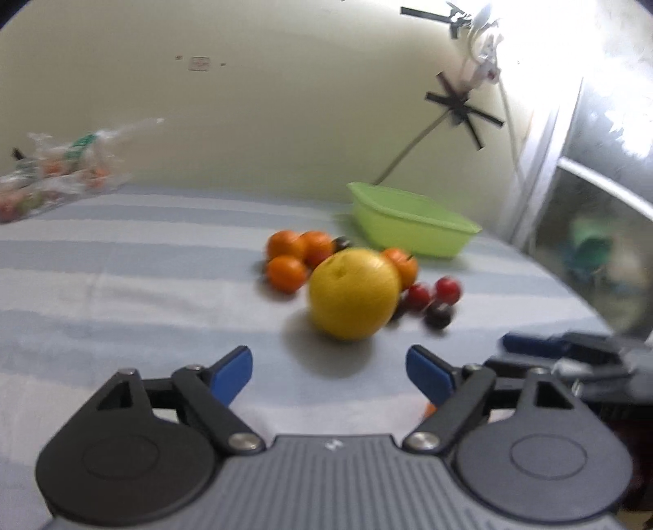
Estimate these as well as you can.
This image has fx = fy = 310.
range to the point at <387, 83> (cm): 46.6
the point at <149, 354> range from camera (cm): 16.7
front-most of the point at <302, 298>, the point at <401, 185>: point at <302, 298>
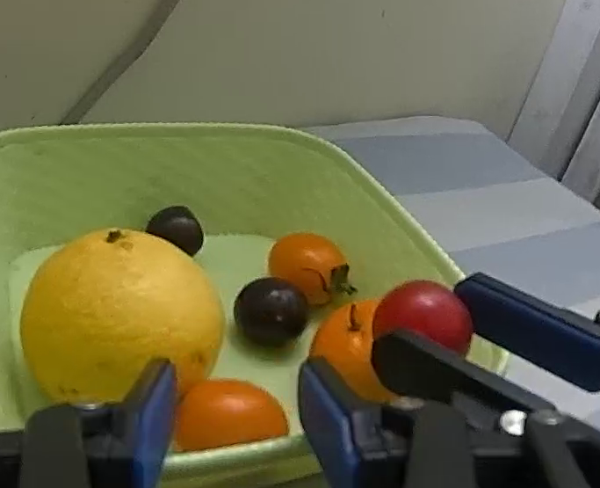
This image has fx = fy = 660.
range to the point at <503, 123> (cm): 57.3
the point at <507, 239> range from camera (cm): 37.8
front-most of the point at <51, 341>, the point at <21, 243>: point at <51, 341>
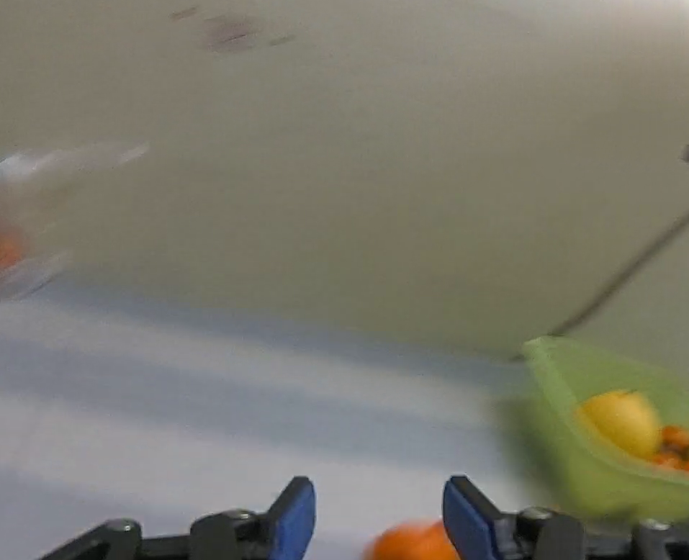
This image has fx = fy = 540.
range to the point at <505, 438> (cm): 34.4
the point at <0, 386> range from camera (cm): 25.7
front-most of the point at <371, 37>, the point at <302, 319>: point at <371, 37>
